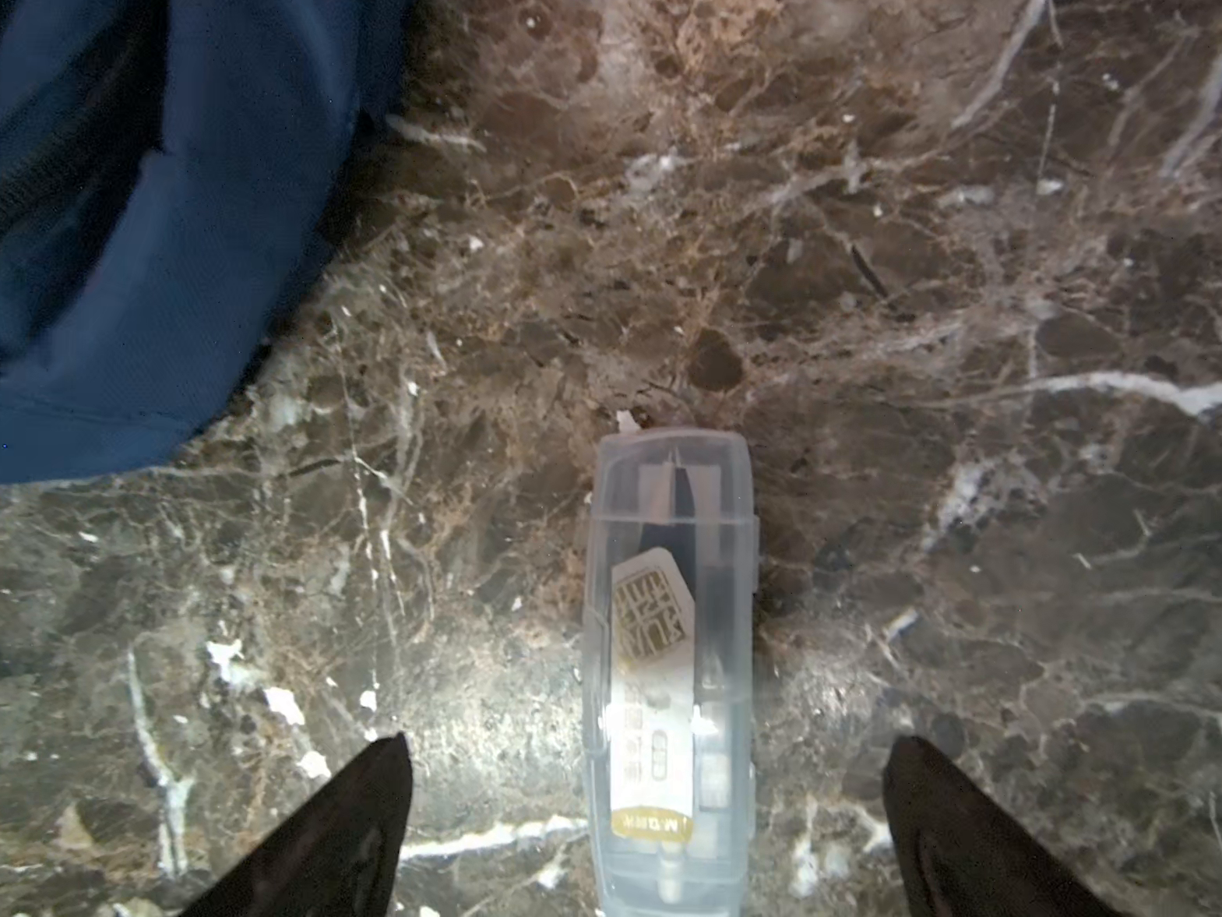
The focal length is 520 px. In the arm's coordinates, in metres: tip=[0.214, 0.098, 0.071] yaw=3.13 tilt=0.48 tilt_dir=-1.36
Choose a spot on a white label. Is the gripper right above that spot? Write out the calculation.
White label: at (652, 700)
Spot straight below the gripper: (655, 669)
Gap right in the picture ≈ -0.001 m
Gap up in the picture ≈ -0.008 m
Picture right, in the arm's axes = (cos(yaw), sin(yaw)) = (cos(3.13), sin(3.13)) = (-1.000, 0.012)
Picture up, in the arm's axes = (-sin(yaw), cos(yaw)) = (-0.012, -1.000)
Move = gap right × picture right + gap up × picture up = -0.001 × (-1.000, 0.012) + (-0.008) × (-0.012, -1.000) = (0.001, 0.008) m
New position = tip + move = (0.214, 0.098) + (0.001, 0.008) = (0.215, 0.106) m
Length of the move = √(0.001² + 0.008²) = 0.008 m
Lined up (within 0.02 m)? 0.008 < 0.02, so yes
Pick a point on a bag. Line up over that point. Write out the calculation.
Bag: at (132, 129)
Spot straight below the gripper: (655, 669)
Gap right in the picture ≈ -0.109 m
Gap up in the picture ≈ 0.118 m
Picture right, in the arm's axes = (cos(yaw), sin(yaw)) = (cos(3.13), sin(3.13)) = (-1.000, 0.012)
Picture up, in the arm's axes = (-sin(yaw), cos(yaw)) = (-0.012, -1.000)
Move = gap right × picture right + gap up × picture up = -0.109 × (-1.000, 0.012) + 0.118 × (-0.012, -1.000) = (0.108, -0.119) m
New position = tip + move = (0.214, 0.098) + (0.108, -0.119) = (0.322, -0.021) m
Length of the move = √(0.108² + (-0.119)²) = 0.161 m
Already lined up (within 0.02 m)? 0.161 ≥ 0.02, so no
